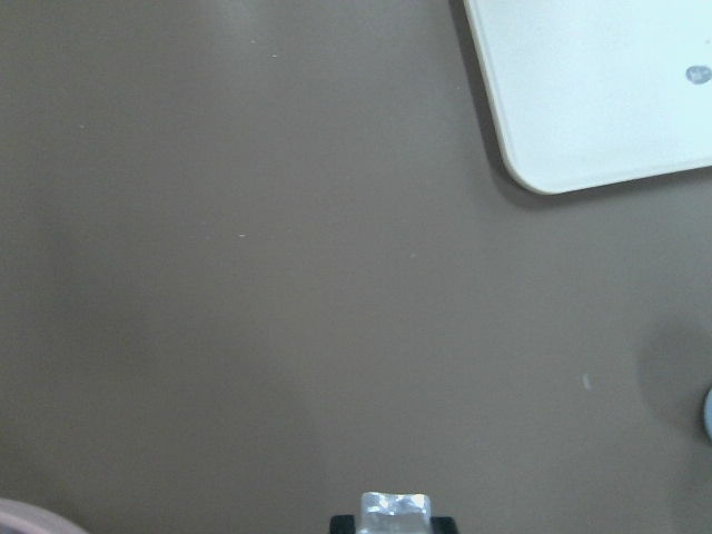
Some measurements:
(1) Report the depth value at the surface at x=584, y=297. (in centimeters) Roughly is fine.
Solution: Estimated at 37 cm.
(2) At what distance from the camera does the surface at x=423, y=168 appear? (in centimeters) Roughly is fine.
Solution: Looks like 36 cm.
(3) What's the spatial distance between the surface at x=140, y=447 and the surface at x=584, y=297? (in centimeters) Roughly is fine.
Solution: They're about 31 cm apart.
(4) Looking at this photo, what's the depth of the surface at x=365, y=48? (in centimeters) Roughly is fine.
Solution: It's roughly 36 cm from the lens.
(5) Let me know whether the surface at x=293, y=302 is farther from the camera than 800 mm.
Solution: no
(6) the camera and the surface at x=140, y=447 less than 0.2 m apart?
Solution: no
